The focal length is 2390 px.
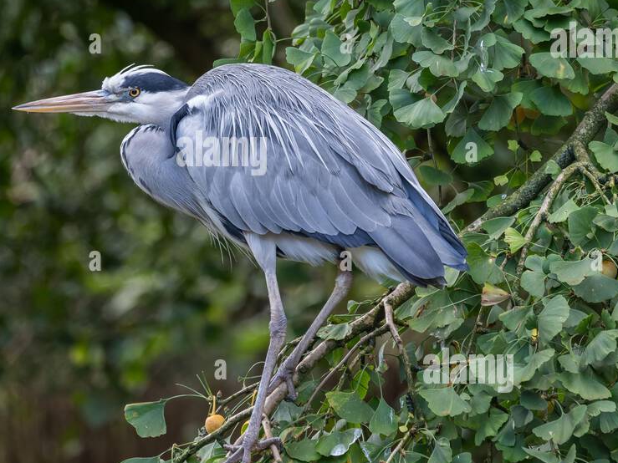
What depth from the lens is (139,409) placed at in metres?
5.24

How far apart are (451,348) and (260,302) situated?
7412 millimetres

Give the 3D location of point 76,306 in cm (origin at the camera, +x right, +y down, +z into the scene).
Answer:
(-121, 39, 1241)

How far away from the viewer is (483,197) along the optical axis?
18.3 feet

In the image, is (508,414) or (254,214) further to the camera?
(254,214)

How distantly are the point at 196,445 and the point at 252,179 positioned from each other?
1.08m

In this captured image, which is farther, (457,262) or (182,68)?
(182,68)

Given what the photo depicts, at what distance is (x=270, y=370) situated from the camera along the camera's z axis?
5.08 meters

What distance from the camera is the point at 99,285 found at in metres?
12.2

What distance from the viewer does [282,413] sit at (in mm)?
5208

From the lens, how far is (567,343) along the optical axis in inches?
176

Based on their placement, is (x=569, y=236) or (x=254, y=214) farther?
(x=254, y=214)

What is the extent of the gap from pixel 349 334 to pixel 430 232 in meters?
0.30

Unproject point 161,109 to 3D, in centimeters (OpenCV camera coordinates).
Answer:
(-39, -32, 633)

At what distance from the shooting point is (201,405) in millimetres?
15474

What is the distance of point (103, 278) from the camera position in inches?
497

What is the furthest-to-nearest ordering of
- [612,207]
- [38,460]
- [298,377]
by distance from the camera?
[38,460] > [298,377] > [612,207]

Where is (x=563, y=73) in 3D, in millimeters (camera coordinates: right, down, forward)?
(527, -327, 4979)

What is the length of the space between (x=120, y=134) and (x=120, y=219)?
2.01ft

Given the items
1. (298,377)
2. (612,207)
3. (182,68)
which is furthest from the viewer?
(182,68)

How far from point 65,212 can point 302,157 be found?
6.42 m

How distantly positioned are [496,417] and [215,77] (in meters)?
1.65

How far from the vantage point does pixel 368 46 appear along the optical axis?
17.9 feet
